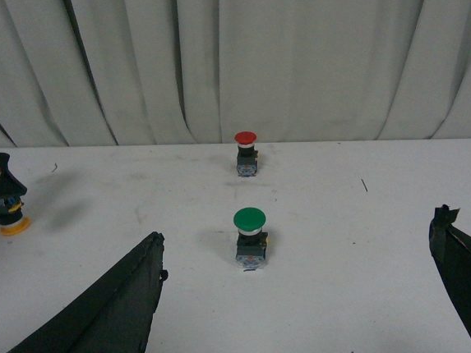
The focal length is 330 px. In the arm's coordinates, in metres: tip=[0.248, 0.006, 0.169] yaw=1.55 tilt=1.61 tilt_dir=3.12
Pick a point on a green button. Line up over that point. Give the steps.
Green button: at (249, 219)
Going straight down, the gripper lands: below the picture
Gap right in the picture ~ -0.024 m
Gap up in the picture ~ 0.225 m
Picture right, in the arm's axes = (cos(yaw), sin(yaw)) = (cos(1.55), sin(1.55)) = (0.021, 1.000)
Picture up, in the arm's axes = (-sin(yaw), cos(yaw)) = (-1.000, 0.021)
Move = gap right * picture right + gap up * picture up = -0.024 * (0.021, 1.000) + 0.225 * (-1.000, 0.021) = (-0.226, -0.019) m
Target = tip + move = (0.248, 0.006) + (-0.226, -0.019) = (0.022, -0.013) m
Length of the move = sqrt((-0.226)**2 + (-0.019)**2) = 0.227 m
Lined up before the move (within 0.02 m)? 0.227 >= 0.02, so no
